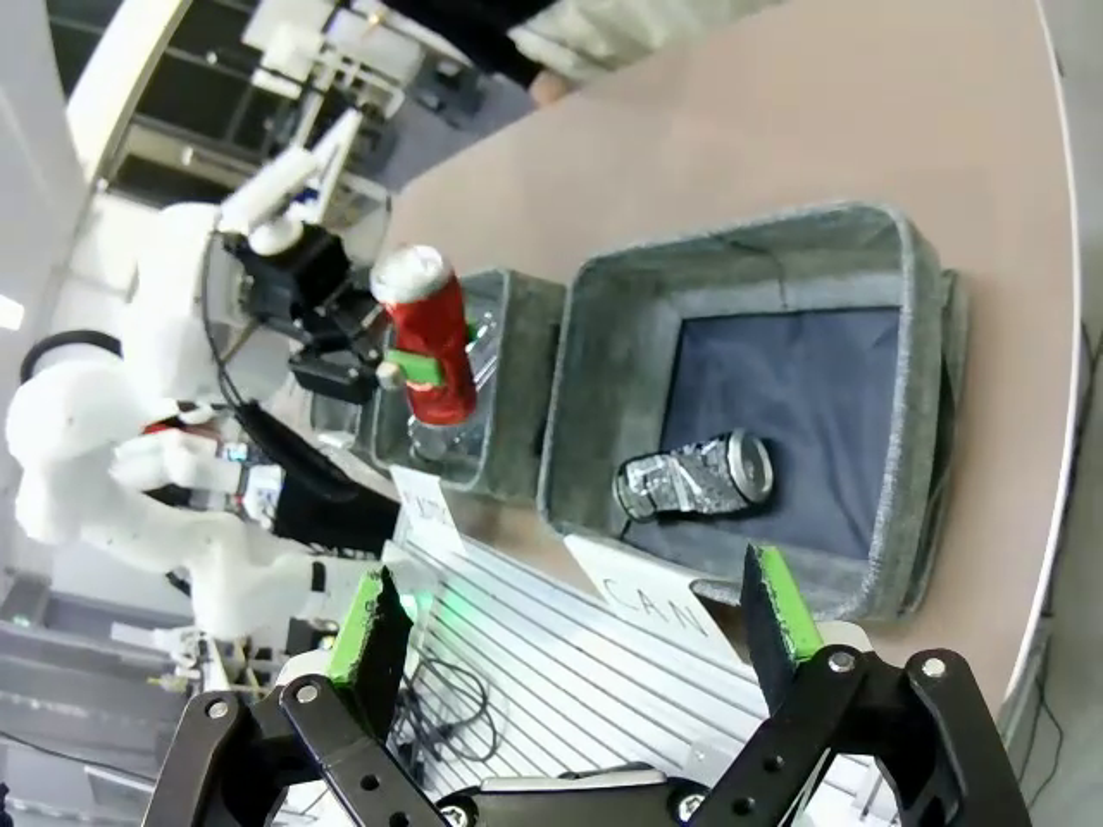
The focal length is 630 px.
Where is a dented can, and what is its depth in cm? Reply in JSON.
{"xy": [698, 478], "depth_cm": 42.2}
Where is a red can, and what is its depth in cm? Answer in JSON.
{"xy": [423, 333], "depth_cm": 39.3}
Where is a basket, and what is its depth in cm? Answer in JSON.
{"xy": [595, 381], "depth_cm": 51.3}
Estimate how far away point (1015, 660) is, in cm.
26.1
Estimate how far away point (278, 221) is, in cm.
38.9
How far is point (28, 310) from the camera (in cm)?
366.0
